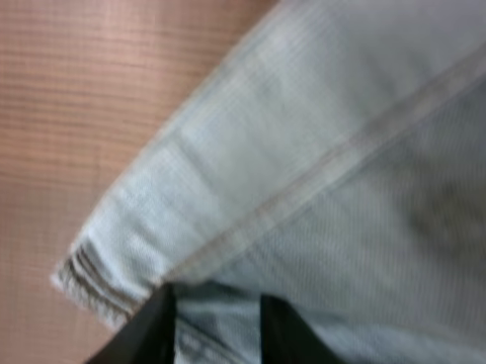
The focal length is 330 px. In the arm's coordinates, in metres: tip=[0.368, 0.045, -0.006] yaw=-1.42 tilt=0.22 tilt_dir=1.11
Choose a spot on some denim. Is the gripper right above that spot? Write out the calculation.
Denim: at (328, 188)
Where the gripper would land: (220, 291)
Offset right in the image ≈ 0.027 m
Offset up in the image ≈ 0.034 m
Image right, in the arm's axes = (cos(yaw), sin(yaw)) = (cos(-1.42), sin(-1.42)) = (0.150, -0.989)
Image up, in the arm's axes = (-sin(yaw), cos(yaw)) = (0.989, 0.150)
Move = offset right × image right + offset up × image up = 0.027 × (0.150, -0.989) + 0.034 × (0.989, 0.150) = (0.038, -0.022) m
Target = tip + move = (0.368, 0.045) + (0.038, -0.022) = (0.406, 0.023) m
Distance to move = √(0.038² + (-0.022)²) = 0.044 m
Lined up (within 0.02 m)? 0.044 ≥ 0.02, so no
